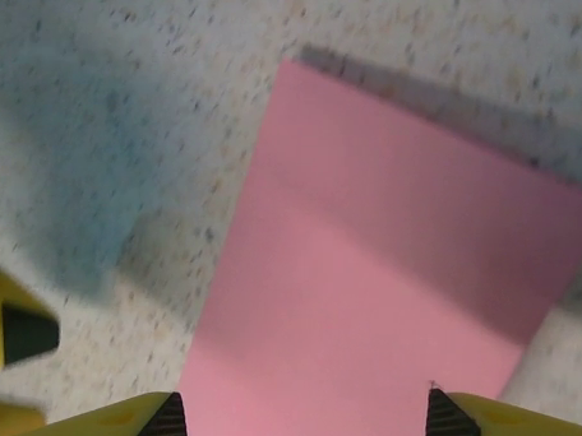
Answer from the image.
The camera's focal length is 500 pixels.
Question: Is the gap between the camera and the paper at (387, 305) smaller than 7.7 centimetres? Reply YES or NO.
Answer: NO

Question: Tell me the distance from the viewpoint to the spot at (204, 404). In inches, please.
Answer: 7.2 inches

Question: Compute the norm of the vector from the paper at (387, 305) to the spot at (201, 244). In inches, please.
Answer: 2.9 inches

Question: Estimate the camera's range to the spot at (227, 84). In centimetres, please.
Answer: 16.7 centimetres

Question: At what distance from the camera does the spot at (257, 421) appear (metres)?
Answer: 0.167 metres

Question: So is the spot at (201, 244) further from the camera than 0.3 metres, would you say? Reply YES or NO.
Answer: NO

